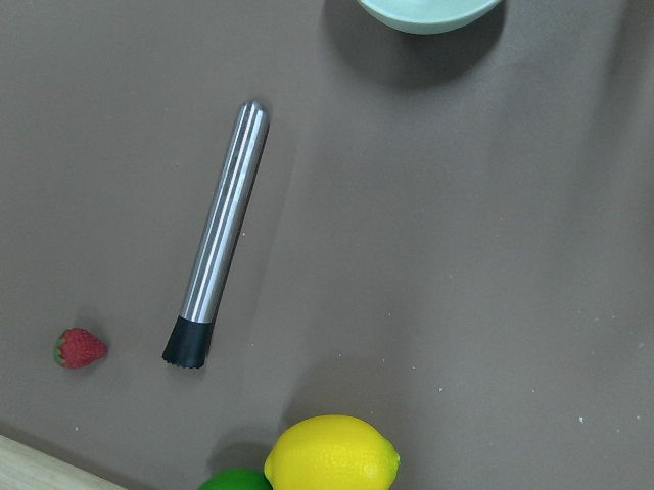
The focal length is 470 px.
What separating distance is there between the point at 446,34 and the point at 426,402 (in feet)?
0.90

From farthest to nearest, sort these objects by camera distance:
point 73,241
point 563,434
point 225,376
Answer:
point 73,241 > point 225,376 > point 563,434

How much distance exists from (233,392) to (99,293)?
5.52 inches

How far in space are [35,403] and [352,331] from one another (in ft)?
0.92

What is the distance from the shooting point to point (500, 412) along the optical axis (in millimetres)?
339

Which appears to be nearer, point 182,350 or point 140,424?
point 182,350

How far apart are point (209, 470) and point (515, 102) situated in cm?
36.5

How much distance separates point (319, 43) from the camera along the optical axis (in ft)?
1.21

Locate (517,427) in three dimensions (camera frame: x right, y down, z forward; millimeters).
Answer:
(135, 131, 336)

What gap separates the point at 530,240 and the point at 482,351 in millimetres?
87

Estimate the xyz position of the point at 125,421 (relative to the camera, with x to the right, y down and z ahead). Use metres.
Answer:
(-0.167, 0.146, 0.387)

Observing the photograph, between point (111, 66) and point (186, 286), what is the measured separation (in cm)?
19.7

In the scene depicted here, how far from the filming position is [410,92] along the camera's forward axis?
355 mm

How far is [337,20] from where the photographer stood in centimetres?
36.6

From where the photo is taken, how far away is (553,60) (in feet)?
1.11

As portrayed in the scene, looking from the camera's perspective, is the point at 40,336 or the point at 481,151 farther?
the point at 40,336

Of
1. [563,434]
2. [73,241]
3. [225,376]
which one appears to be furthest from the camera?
[73,241]

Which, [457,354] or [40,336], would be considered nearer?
[457,354]

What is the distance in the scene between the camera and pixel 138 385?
0.39 metres

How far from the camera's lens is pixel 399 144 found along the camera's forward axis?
0.35 metres

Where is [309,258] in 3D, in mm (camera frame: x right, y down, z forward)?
(-15, 12, 365)

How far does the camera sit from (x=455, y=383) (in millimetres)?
344

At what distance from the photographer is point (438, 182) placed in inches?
13.77
